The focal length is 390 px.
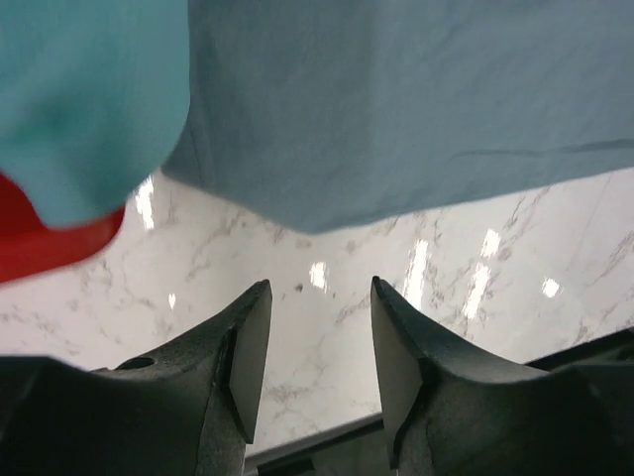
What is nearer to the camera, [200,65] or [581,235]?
[200,65]

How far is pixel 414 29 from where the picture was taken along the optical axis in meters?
0.178

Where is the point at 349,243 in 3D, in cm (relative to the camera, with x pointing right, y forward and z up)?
(1.6, 23.9, -0.2)

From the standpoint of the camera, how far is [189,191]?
18.7 cm

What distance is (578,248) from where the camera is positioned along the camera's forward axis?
1.064ft

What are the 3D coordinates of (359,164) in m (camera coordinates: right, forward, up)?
(0.019, 0.208, 0.040)

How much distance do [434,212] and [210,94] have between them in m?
0.152

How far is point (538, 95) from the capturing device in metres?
0.222

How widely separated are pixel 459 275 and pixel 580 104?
0.135 m

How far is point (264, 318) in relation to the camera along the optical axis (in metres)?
0.132

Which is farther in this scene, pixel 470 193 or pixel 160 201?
pixel 470 193

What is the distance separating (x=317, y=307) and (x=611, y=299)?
13.16 inches

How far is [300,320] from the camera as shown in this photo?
26.3 centimetres

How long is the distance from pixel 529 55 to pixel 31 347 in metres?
0.309

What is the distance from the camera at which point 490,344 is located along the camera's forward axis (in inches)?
14.44

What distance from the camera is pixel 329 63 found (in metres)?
0.174

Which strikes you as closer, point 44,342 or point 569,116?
point 44,342

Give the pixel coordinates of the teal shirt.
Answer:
(79, 99)
